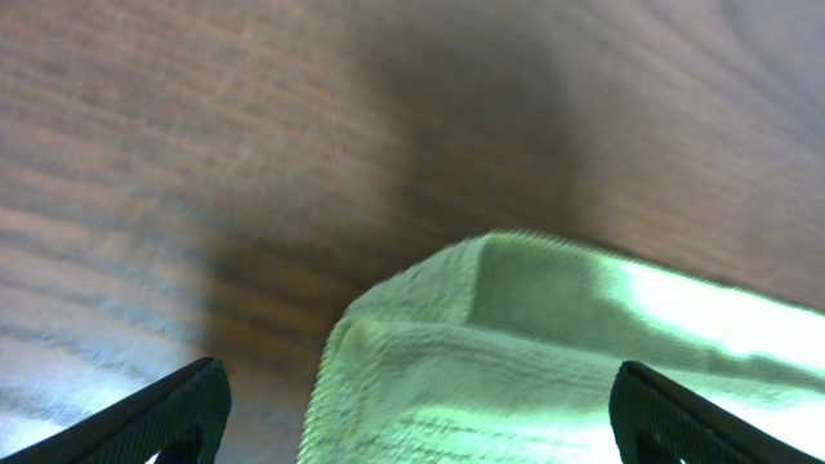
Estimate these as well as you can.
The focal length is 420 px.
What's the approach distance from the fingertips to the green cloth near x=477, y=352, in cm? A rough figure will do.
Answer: 3 centimeters.
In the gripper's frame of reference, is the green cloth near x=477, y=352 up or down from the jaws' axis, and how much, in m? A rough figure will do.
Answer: Down: 0.02 meters.
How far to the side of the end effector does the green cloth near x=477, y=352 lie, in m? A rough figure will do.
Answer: Right: 0.02 meters.
